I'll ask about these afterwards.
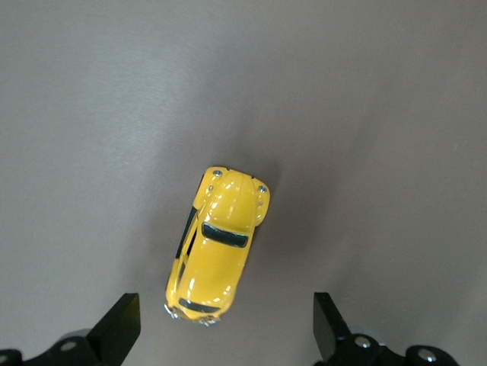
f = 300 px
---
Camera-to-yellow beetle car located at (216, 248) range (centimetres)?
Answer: 18
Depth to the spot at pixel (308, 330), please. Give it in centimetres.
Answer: 24
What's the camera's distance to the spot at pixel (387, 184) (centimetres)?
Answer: 22
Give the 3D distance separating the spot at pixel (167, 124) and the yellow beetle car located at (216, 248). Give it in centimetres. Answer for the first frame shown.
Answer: 9
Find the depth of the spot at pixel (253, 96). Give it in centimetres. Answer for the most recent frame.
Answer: 20
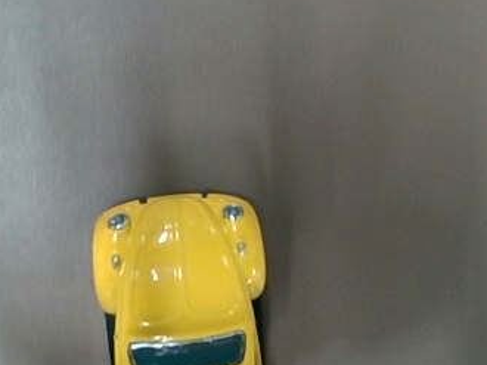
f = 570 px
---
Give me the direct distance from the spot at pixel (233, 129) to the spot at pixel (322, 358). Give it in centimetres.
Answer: 8
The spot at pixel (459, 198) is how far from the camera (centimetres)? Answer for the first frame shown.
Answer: 23
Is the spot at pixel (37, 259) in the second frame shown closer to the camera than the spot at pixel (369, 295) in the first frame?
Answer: yep
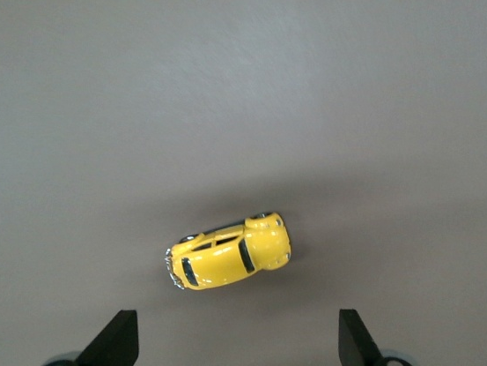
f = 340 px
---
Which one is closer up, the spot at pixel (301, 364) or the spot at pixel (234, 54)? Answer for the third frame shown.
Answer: spot at pixel (234, 54)
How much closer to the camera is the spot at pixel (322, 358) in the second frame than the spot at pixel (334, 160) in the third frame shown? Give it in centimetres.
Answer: 11
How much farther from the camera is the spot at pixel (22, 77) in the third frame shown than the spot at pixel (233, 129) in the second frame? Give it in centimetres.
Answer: 12
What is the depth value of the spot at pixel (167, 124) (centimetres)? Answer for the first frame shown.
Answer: 19
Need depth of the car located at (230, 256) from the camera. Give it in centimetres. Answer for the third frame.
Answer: 28
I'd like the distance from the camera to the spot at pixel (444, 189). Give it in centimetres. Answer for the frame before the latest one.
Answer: 18
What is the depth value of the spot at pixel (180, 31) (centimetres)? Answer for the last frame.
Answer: 28
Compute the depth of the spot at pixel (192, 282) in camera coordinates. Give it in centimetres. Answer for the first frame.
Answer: 18
